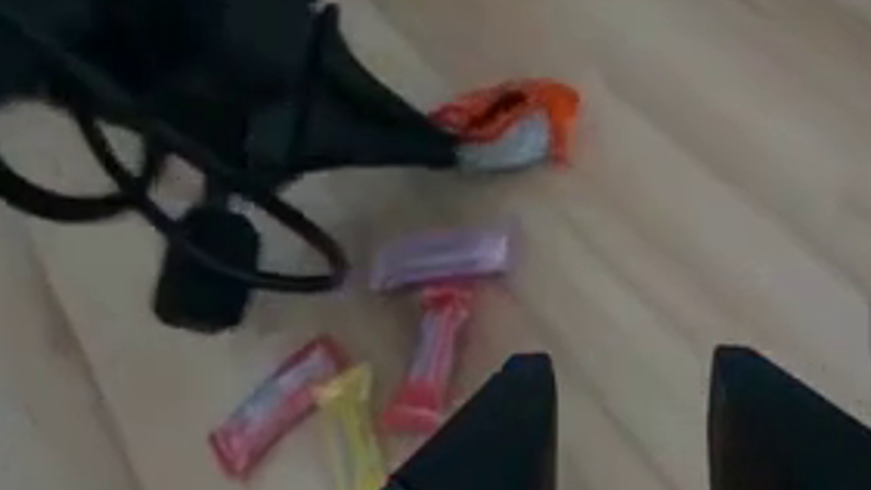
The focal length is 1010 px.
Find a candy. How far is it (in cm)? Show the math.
Pixel: (277, 404)
Endpoints: (221, 462), (337, 345)
Size in the image = √((337 - 221)² + (462 - 345)²) = 165 px
True size ≈ 6.2 cm
Distance from the camera = focal length · true size / size in the image = 1010 · 6.2 / 165 = 38.0 cm
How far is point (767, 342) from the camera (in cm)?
35.1
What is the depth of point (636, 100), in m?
0.425
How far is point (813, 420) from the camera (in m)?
0.085
